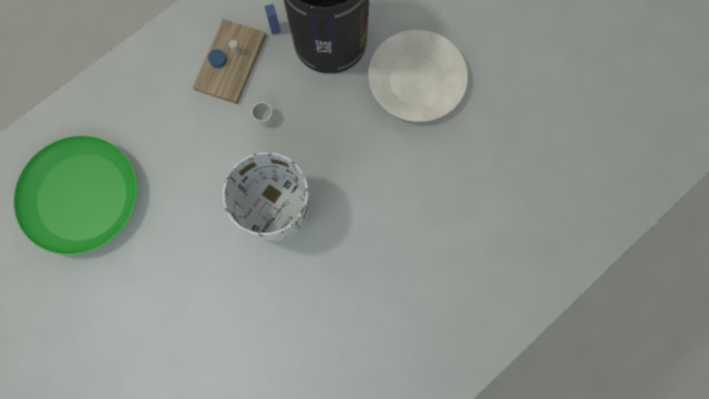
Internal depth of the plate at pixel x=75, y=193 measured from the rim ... 2.2 cm
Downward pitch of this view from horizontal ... 77 degrees
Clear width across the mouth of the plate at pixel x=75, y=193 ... 19.1 cm
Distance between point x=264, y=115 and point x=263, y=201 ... 14.7 cm
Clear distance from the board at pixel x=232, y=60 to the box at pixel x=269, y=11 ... 0.9 cm
